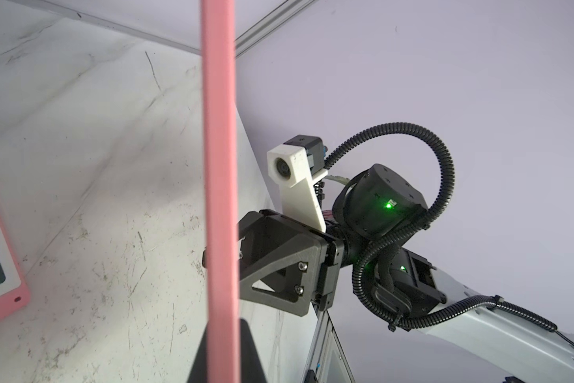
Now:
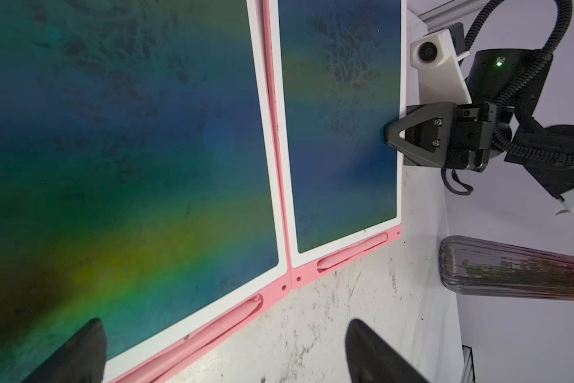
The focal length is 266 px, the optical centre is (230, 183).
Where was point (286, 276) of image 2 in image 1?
[16, 292]
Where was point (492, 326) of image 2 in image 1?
hidden
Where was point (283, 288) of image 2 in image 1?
[15, 303]
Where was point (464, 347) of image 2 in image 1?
hidden
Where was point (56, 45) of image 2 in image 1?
out of view
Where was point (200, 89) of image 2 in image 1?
out of view
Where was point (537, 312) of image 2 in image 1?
hidden
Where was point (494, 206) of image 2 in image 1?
hidden
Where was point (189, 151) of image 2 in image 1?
out of view
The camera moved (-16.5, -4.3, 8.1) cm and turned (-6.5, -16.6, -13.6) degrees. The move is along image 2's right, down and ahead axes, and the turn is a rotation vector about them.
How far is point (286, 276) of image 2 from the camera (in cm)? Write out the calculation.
Same point in image 1: (16, 292)
Lens distortion: small, but non-square pixels can throw off triangulation
Depth ≈ 20.0 cm
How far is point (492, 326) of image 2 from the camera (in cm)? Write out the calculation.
Same point in image 1: hidden, so can't triangulate
Depth ≈ 61.0 cm
